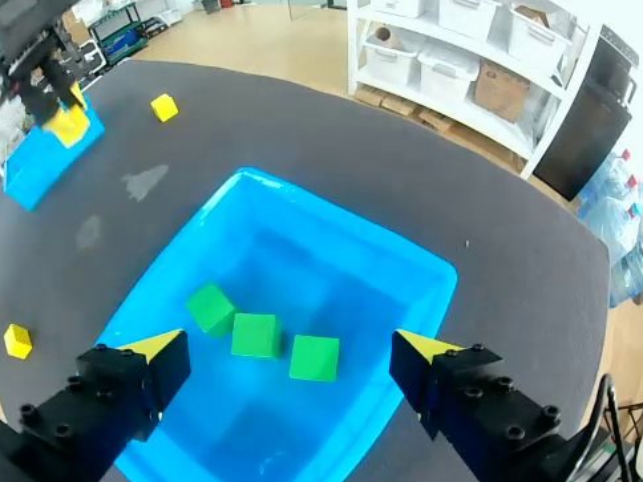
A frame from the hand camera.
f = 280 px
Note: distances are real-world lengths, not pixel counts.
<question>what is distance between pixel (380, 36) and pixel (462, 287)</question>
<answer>1.323 meters</answer>
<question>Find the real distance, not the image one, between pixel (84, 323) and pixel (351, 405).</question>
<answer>0.281 meters</answer>
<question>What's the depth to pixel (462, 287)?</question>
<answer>0.223 meters</answer>
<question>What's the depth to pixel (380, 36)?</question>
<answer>1.059 meters</answer>
